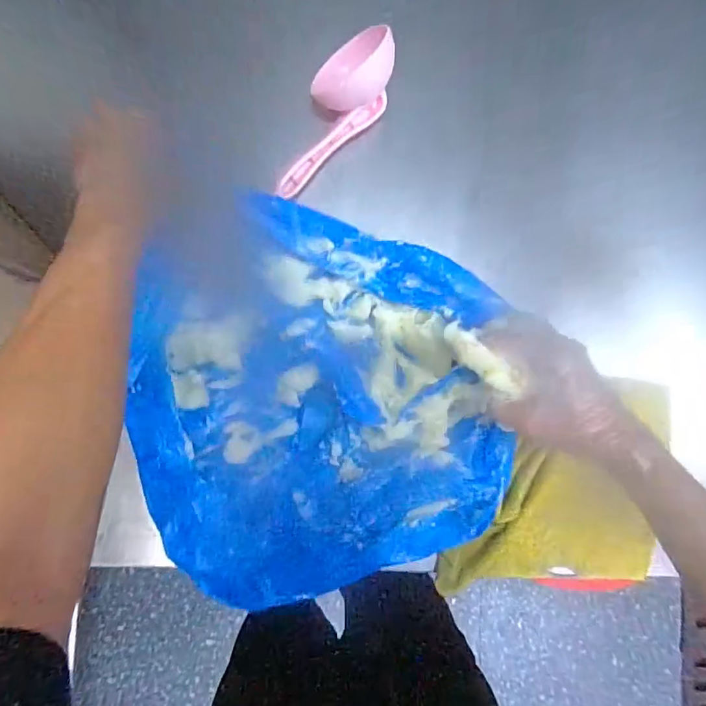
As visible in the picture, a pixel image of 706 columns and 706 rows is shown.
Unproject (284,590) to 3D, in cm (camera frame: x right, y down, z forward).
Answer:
(-6.7, 23.1, 45.7)

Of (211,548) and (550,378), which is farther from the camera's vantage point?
(211,548)

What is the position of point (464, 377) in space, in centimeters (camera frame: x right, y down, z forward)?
(10.6, 2.3, 44.2)

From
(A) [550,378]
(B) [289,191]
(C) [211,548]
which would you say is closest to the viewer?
(A) [550,378]

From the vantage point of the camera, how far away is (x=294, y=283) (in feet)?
1.561

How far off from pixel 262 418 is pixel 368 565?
178 millimetres

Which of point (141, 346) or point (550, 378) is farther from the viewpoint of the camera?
point (141, 346)

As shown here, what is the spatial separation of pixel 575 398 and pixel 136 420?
389mm

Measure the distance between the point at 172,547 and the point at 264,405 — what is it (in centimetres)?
15.6

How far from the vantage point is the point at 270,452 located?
0.472m

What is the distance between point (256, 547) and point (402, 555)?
5.70 inches

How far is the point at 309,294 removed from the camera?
1.585 feet

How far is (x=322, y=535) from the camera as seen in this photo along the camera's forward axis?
18.58 inches

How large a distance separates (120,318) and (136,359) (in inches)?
6.61

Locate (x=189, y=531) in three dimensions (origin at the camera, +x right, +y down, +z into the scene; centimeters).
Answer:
(-15.4, 16.8, 44.0)

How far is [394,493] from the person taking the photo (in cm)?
47.2

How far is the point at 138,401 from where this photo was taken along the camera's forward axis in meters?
0.445

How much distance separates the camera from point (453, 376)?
0.446 m

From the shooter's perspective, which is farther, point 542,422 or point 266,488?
point 266,488

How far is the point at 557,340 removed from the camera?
1.215 feet

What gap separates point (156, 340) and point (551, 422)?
1.213 feet

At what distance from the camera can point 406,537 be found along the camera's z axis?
1.528 ft

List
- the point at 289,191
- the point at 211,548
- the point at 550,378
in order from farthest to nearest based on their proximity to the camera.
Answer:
the point at 289,191, the point at 211,548, the point at 550,378
